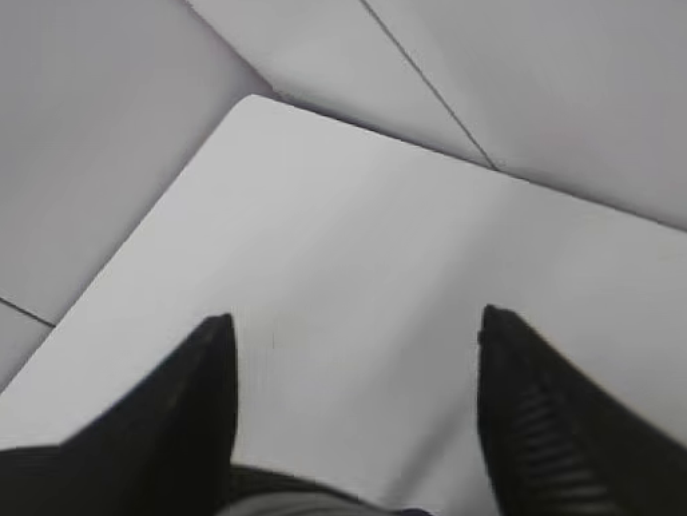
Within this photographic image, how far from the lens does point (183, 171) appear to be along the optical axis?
29.79 inches

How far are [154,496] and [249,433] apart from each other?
1.215ft

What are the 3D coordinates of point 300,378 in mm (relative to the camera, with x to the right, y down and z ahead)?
(-28, 78, 432)

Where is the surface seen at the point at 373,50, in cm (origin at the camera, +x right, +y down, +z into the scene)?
(1.8, -12.7, 39.3)

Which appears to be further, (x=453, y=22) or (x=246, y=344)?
(x=246, y=344)

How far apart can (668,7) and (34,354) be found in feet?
2.38

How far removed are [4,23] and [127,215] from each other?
22.7 centimetres

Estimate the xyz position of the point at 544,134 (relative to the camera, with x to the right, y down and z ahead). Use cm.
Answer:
(10.1, -6.2, 32.4)

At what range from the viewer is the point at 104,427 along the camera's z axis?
0.08m

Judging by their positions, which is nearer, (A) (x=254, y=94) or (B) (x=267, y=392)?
(B) (x=267, y=392)

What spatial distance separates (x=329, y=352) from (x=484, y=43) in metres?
0.22

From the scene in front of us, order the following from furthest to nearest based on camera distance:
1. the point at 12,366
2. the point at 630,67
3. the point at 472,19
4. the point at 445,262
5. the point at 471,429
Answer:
the point at 12,366, the point at 445,262, the point at 471,429, the point at 472,19, the point at 630,67

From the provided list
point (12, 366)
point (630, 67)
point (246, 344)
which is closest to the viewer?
point (630, 67)

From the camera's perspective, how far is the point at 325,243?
49.2 cm

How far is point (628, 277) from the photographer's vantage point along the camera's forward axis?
31.2 cm

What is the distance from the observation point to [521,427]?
3.75 inches

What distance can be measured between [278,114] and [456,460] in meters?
0.44

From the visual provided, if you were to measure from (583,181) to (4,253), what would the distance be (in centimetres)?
59.1

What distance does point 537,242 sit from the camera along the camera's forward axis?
35.8 centimetres

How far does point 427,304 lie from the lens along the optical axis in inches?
15.37

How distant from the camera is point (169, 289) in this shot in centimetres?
62.1

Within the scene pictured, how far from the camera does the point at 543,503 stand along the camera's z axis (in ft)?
0.29
